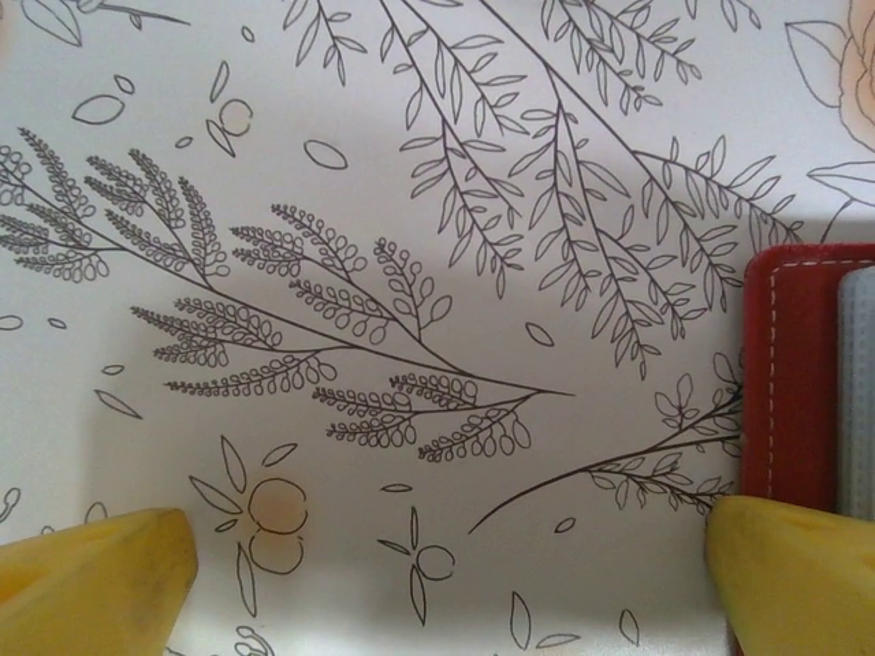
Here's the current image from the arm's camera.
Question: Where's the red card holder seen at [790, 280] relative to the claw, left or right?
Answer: Right.

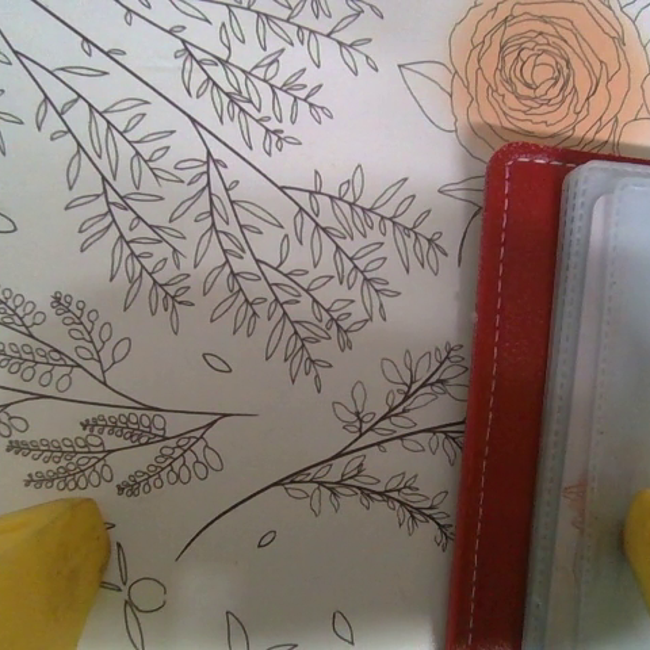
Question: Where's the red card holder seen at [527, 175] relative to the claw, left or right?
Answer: Right.

